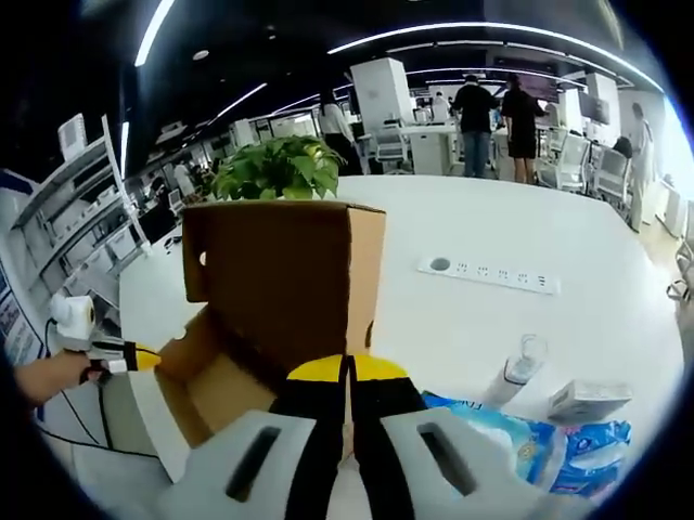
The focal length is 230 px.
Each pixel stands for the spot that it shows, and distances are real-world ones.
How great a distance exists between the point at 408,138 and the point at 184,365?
125.66 inches

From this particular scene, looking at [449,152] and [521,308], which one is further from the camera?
[449,152]

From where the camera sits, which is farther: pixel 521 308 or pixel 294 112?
pixel 294 112

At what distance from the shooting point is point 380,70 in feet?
12.722

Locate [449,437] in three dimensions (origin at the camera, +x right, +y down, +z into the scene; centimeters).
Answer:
(2.8, 5.0, 4.4)

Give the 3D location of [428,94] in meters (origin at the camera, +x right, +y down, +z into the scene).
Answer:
(2.118, -4.206, 4.584)

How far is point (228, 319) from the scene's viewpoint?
0.290 m

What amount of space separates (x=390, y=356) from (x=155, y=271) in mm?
1019

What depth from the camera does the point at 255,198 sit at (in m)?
0.560

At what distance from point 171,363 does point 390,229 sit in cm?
56.2

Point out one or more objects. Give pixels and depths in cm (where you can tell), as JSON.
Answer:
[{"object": "small clear bottle", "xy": [518, 368]}, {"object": "power strip", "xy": [488, 274], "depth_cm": 36.2}, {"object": "small white box", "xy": [591, 401]}, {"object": "lid", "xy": [277, 276]}, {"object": "blue soft pack", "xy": [521, 439]}]

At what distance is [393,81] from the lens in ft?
12.879

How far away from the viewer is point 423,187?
77.9 centimetres

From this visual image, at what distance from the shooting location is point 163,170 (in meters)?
4.261

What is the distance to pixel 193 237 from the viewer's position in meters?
0.270

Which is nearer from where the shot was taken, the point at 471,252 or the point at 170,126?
the point at 471,252

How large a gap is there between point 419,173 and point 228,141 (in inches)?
218.34

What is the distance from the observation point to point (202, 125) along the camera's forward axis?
4604mm
